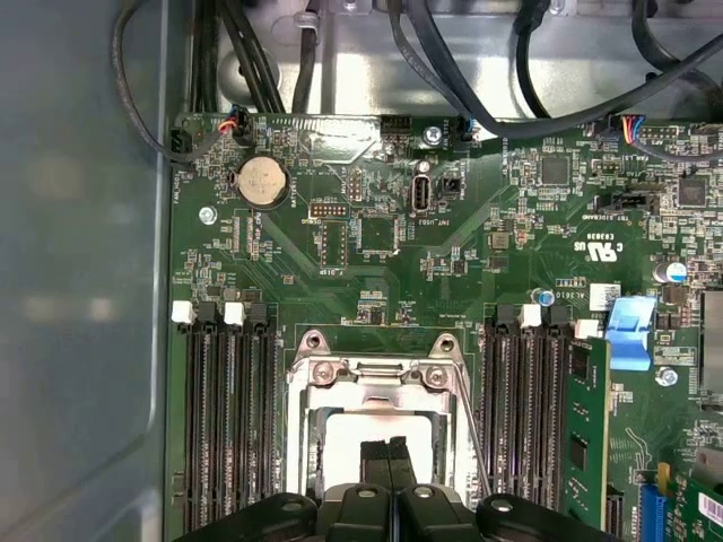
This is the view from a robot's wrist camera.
Is pixel (694,165) more distant from the camera than 10 inches? Reply YES or NO.
NO
How much distance separates the camera from pixel (443,278)? Roughly is fine. Tell me briefly.
Looks like 7 inches.
Depth estimate for pixel (245,193), please. Roughly is fine. Tell me briefly.
7 inches from the camera.
How far does the camera sit from pixel (331,64)? Roughly is fine. Tell me briefly.
About 8 inches from the camera.
